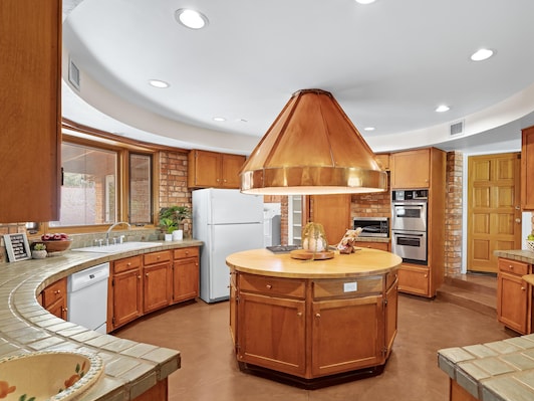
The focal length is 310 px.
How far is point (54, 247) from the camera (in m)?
2.961
